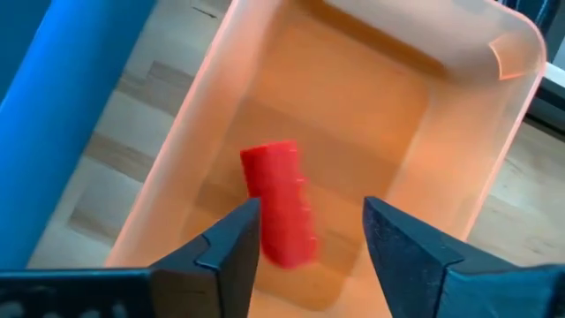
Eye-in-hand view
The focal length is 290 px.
The red block at (281, 205) lies at roughly 144 mm from the camera.
Along the camera's viewing axis, the orange bin at (397, 116) is 182 mm out.
The spot at pixel (102, 117) lies at a distance from the red block at (281, 205) of about 121 mm.
Measured from the camera, the spot at pixel (54, 194) is 159 mm away.
In terms of distance to the camera, between the spot at pixel (143, 20) and the spot at pixel (451, 250) the larger belongs to the spot at pixel (143, 20).
Looking at the spot at pixel (365, 124) and the spot at pixel (546, 284), the camera sits closer to the spot at pixel (546, 284).
Relative to the camera, the spot at pixel (102, 117) sits at a depth of 170 mm.
